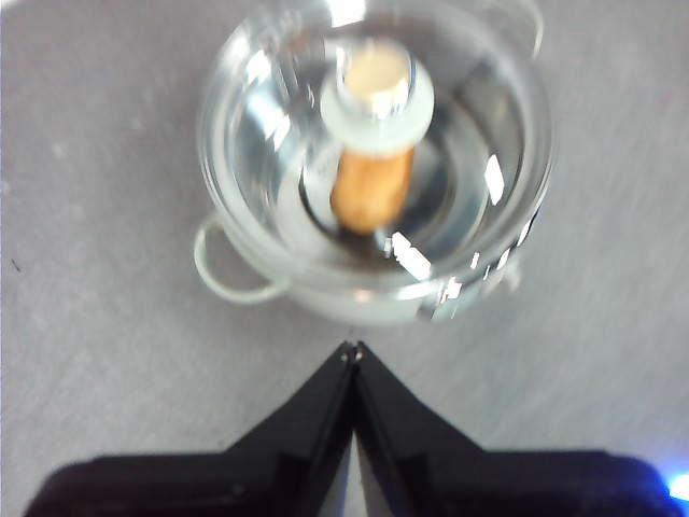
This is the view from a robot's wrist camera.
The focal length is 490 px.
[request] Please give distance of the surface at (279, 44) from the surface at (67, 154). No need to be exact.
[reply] 0.28 meters
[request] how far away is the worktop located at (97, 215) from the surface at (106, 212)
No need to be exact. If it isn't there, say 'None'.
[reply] 0.01 meters
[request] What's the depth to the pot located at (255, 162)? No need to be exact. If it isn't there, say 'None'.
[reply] 0.38 meters
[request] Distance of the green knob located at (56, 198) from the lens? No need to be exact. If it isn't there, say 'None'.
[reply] None
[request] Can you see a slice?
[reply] Nope
